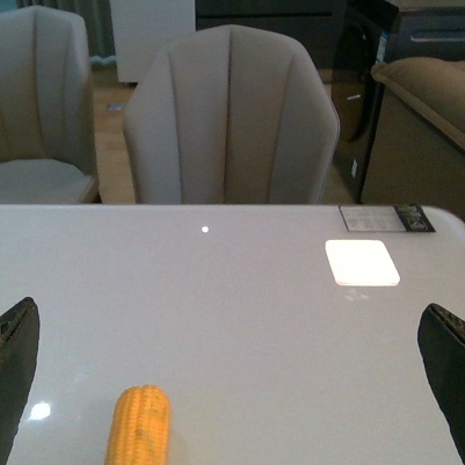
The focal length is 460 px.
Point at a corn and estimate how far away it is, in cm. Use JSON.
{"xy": [137, 437], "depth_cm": 37.1}
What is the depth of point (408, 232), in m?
0.73
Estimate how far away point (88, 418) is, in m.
0.44
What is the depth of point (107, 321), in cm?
56.9
